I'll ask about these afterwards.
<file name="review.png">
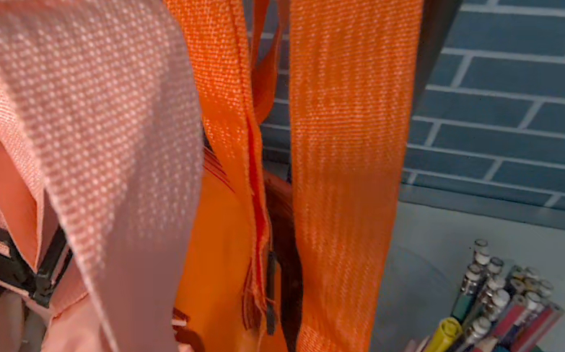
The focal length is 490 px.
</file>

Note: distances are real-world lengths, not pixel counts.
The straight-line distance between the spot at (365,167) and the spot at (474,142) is 0.375 meters.
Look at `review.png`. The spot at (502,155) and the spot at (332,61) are 0.424 meters apart.
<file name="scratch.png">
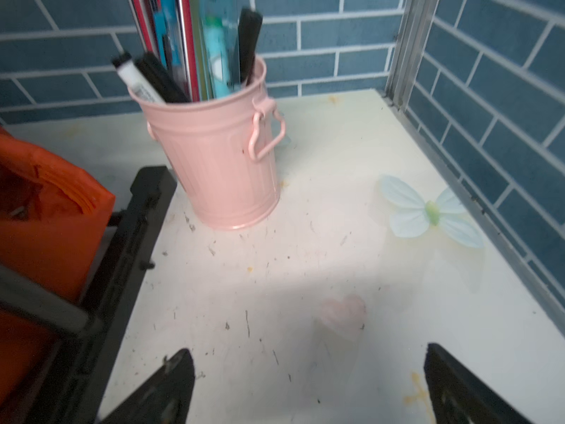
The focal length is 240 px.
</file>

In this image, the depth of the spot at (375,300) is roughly 0.185 meters.
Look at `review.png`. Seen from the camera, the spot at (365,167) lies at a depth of 0.183 meters.
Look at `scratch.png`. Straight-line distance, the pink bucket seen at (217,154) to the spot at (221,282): 0.098 meters.
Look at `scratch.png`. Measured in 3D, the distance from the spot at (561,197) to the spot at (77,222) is 0.403 meters.
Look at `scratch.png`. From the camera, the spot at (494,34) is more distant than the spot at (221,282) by 0.054 meters.
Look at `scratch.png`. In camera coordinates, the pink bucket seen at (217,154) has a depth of 0.178 meters.
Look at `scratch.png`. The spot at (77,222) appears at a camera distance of 0.162 meters.
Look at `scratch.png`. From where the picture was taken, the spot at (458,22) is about 0.304 meters away.
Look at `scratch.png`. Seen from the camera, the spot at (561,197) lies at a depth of 0.208 meters.
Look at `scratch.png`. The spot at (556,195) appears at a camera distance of 0.211 meters.
